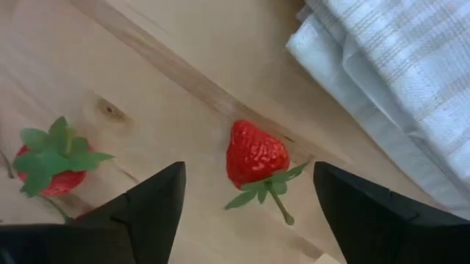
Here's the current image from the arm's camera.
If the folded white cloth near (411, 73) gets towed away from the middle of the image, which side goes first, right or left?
right
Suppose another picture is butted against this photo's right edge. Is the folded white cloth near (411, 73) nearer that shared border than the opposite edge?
yes
